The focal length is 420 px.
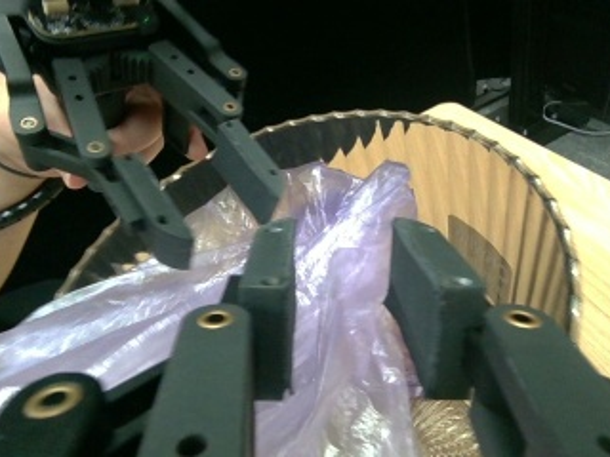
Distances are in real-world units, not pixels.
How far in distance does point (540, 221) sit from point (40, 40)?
0.19 m

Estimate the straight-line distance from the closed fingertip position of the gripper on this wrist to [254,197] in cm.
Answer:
6.1

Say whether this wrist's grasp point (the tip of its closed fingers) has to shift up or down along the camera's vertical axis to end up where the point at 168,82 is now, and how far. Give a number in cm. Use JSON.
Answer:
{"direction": "up", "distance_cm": 6.8}

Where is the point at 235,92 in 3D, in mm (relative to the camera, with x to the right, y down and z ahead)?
(-30, -60, 182)

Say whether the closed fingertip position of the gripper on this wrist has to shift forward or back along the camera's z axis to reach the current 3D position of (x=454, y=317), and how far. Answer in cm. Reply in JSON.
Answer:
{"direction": "back", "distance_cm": 3.7}

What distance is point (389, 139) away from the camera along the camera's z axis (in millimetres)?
212

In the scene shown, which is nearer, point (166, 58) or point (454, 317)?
point (454, 317)

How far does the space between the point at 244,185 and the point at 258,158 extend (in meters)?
0.01

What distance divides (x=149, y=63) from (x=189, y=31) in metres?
0.02

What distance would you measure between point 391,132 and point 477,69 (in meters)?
1.50

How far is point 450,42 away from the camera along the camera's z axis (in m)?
1.37

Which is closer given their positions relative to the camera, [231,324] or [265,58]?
[231,324]

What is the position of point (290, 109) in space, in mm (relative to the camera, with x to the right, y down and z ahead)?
(-43, -366, 1275)

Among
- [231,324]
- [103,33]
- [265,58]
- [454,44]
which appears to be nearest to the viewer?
[231,324]

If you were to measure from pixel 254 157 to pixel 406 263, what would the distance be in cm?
8.6

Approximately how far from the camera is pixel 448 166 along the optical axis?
0.640ft

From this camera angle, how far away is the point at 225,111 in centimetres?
16.6

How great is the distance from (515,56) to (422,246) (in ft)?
5.31

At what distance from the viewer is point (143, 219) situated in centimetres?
13.6

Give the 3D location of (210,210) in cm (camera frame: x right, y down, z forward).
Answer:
(-5.3, -1.0, 23.5)

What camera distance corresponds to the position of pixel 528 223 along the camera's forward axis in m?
0.16

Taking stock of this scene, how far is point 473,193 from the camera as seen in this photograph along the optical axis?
18.9cm

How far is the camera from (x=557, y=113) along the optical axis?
1.53m

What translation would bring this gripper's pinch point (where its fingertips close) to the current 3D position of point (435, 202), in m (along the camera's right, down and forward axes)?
(0.057, -0.020, 0.101)

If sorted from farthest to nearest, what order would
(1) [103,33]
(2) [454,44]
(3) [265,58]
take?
1. (2) [454,44]
2. (3) [265,58]
3. (1) [103,33]

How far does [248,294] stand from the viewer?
0.07m

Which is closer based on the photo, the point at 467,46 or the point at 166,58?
the point at 166,58
